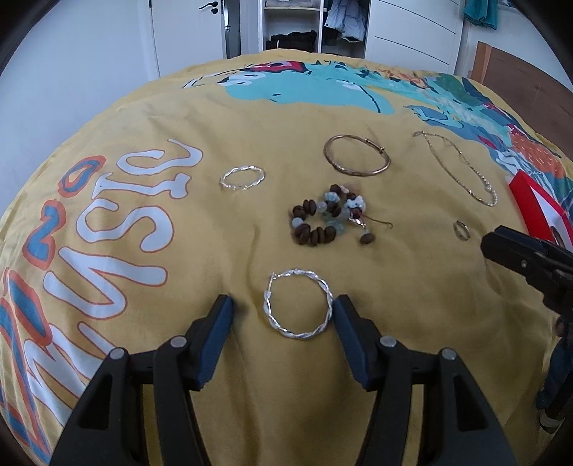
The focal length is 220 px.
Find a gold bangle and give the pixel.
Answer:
(354, 173)

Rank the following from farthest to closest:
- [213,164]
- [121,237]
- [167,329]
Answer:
[213,164], [121,237], [167,329]

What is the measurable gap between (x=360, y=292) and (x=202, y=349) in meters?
0.086

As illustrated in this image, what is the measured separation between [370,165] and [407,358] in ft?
0.597

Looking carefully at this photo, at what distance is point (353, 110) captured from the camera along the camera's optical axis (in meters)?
0.266

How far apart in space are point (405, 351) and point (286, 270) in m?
0.076

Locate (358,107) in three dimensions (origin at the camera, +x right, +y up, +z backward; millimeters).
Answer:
(110, 198, -269)

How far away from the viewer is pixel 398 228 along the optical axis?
0.147 metres

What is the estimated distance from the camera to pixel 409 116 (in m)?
0.287

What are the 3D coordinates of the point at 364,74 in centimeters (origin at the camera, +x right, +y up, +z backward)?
(25.3, 53.0, -51.2)

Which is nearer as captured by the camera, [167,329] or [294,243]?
[167,329]

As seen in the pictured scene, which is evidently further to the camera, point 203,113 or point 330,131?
point 203,113

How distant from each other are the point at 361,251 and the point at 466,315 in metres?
0.089

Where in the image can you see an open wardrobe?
(290, 28)

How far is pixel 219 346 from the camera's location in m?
0.085

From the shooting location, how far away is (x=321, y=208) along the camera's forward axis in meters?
0.152

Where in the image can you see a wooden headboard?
(519, 72)

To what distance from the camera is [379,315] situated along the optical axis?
0.107 meters

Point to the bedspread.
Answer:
[477, 322]

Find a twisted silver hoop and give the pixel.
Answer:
(324, 286)

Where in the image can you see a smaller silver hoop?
(242, 185)

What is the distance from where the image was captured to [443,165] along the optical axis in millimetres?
207

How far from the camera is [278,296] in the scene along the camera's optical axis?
0.112 metres
